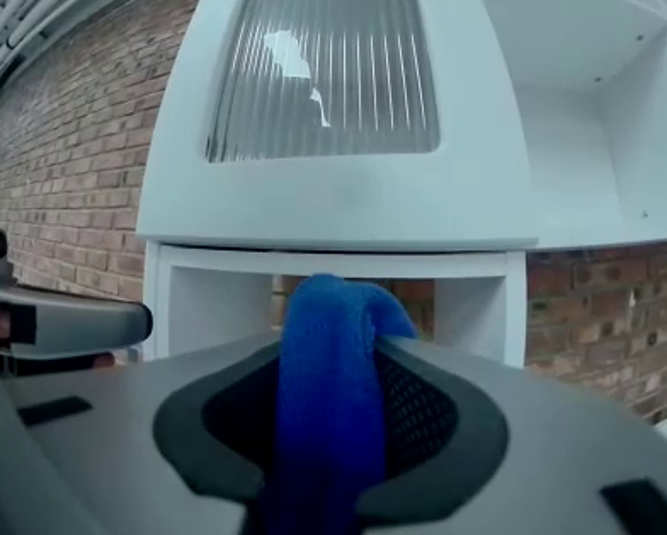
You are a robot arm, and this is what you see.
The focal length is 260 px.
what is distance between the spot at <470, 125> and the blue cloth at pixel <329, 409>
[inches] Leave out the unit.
6.8
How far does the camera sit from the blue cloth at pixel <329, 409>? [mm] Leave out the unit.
91
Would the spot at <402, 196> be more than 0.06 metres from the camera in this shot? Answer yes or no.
yes
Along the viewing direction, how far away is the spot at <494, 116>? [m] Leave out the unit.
0.132
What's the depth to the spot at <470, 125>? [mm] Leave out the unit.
137
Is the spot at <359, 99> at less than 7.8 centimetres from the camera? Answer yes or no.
no
